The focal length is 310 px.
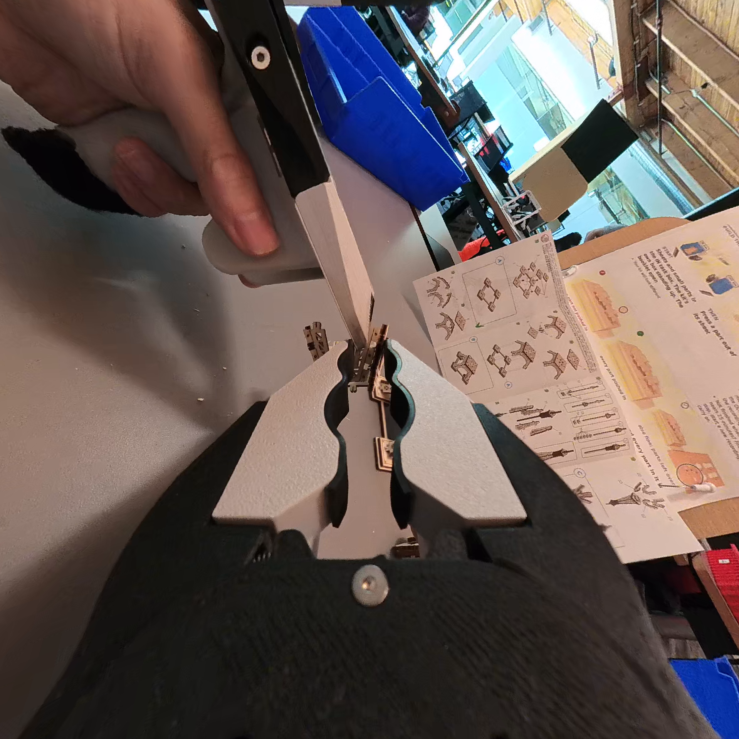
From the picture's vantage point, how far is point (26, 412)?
4.59 inches

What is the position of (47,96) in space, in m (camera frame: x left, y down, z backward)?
(0.118, -0.100, -0.114)

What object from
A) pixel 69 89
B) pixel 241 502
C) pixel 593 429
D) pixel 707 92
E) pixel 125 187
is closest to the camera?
pixel 241 502

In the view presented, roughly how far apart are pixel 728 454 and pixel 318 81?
2.192ft

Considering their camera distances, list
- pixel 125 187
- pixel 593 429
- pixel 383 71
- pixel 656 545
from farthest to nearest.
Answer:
pixel 383 71, pixel 593 429, pixel 656 545, pixel 125 187

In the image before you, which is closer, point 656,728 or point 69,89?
point 656,728

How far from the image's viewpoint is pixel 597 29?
15.339ft

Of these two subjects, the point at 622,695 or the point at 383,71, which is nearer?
the point at 622,695

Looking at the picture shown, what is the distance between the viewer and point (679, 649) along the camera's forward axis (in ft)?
7.707

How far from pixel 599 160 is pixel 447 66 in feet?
14.482

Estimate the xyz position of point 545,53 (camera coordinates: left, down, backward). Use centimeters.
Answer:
(-280.9, -504.4, -495.4)

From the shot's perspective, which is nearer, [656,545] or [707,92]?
[656,545]

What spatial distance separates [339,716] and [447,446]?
0.053 metres

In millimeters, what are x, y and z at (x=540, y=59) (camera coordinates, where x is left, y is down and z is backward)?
(-2738, -4950, -4959)

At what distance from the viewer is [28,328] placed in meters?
0.127

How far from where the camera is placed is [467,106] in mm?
3337

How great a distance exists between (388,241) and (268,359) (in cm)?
31.3

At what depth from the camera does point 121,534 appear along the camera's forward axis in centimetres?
12.1

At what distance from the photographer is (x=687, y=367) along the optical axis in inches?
13.18

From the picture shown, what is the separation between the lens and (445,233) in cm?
71.5

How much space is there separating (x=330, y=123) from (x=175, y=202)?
1.323ft

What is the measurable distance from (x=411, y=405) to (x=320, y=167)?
0.280 feet

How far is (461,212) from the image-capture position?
2.363 metres
